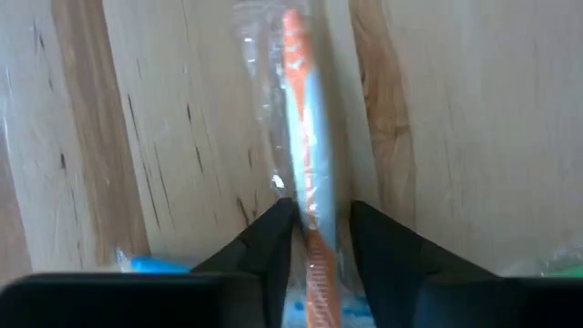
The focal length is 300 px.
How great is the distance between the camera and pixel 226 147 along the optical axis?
0.10m

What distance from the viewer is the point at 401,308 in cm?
6.7

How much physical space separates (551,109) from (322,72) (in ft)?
0.28

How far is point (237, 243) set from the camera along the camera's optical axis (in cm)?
7.1

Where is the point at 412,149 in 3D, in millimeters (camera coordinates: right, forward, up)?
(43, 108, 6)

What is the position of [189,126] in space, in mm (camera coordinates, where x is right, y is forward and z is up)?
(-37, 104, 14)

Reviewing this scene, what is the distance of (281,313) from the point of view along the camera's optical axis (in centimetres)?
8.8

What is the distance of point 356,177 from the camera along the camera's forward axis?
0.11m

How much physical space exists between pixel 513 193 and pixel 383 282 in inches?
2.80

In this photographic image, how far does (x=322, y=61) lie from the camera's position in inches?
4.14

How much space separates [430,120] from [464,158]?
0.063ft

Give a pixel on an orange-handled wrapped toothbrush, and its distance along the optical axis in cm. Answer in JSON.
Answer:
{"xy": [301, 156], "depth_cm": 9.4}

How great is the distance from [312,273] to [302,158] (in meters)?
0.04

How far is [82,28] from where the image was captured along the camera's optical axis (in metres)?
0.10

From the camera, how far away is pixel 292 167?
10.6 cm
